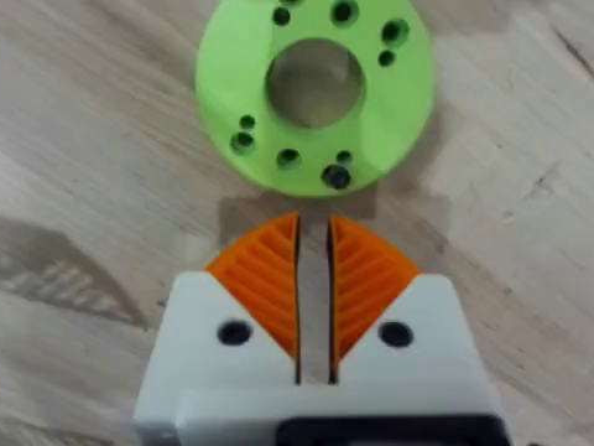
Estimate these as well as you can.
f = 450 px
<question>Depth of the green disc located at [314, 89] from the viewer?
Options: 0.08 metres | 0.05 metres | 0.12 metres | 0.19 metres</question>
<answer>0.19 metres</answer>
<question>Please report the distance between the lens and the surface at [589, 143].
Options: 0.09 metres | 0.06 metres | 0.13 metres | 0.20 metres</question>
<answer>0.20 metres</answer>
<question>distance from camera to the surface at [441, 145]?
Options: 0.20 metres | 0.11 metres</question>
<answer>0.20 metres</answer>
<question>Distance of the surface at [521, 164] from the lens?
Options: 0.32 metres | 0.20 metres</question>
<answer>0.20 metres</answer>
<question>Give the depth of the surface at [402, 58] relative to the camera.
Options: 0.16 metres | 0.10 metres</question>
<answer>0.16 metres</answer>
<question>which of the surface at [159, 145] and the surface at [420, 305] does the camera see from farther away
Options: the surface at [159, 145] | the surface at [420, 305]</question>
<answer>the surface at [159, 145]</answer>
